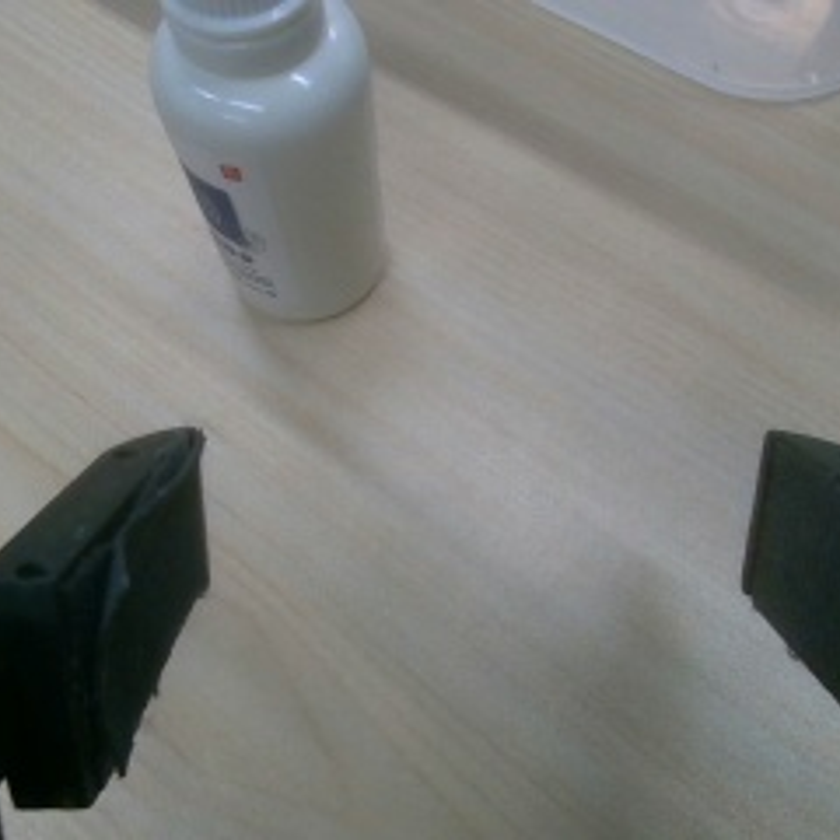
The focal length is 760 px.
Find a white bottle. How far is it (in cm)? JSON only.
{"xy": [260, 68], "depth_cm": 9.4}
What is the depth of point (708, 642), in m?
0.122
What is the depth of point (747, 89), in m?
0.162
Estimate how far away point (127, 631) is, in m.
0.072
